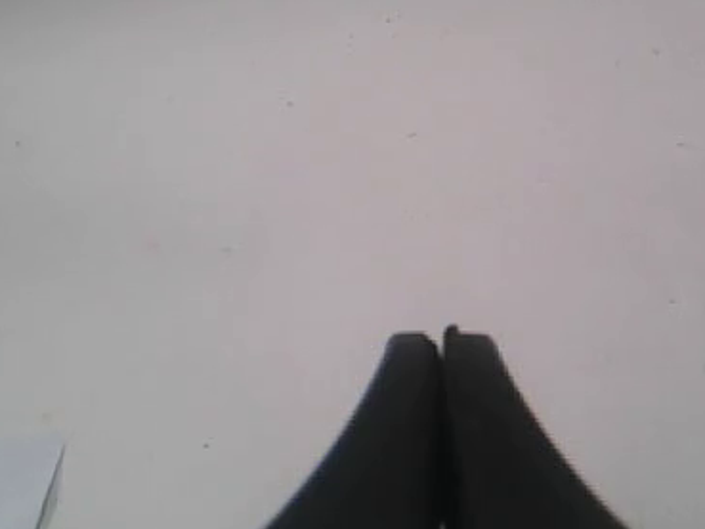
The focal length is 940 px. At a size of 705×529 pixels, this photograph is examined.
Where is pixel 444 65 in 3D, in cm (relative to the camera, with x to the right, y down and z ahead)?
(3.9, -8.5, 39.7)

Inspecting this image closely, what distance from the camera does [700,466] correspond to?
258 mm

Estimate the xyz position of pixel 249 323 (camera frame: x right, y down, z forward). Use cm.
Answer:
(-3.3, 1.8, 30.8)

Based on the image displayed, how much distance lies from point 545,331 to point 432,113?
0.389 feet

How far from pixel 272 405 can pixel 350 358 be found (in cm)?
2.7

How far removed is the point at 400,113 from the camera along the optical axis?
37.7 centimetres

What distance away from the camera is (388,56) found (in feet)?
1.33

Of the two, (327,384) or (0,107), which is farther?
(0,107)

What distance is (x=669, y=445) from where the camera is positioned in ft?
0.86

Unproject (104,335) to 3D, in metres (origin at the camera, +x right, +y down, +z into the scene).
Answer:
(-0.078, 0.021, 0.311)

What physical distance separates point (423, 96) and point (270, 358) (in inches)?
5.54

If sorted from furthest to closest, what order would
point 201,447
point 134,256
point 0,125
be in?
point 0,125
point 134,256
point 201,447

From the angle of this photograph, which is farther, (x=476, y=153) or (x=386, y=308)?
(x=476, y=153)

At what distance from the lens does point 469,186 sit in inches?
13.49

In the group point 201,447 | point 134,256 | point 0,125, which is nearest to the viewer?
point 201,447

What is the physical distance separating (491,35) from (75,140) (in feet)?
0.60

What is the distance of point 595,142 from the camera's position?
0.35 meters

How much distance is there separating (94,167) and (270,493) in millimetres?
162

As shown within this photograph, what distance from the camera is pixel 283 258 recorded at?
12.84 inches

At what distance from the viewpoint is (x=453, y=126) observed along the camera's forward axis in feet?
1.20

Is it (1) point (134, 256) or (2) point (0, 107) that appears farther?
(2) point (0, 107)

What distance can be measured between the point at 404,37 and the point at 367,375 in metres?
0.18

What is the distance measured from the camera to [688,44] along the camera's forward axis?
39.1cm
